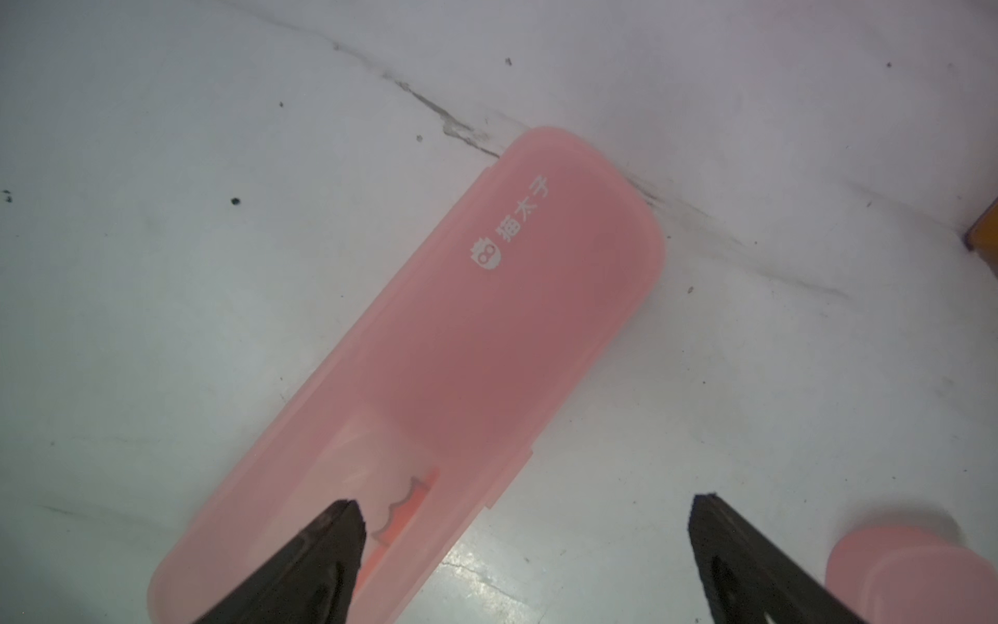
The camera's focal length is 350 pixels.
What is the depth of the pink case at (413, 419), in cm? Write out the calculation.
True span ≈ 8.5 cm
Edge pixels: (332, 351), (501, 494)
Span in the image = √((501 − 332)² + (494 − 351)²) = 221 px
Distance from the camera = focal length × true span ÷ span in the image = 350 × 8.5 ÷ 221 = 13.5 cm
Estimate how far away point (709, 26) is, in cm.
15.4
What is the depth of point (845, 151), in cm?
16.4
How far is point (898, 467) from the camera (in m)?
0.170
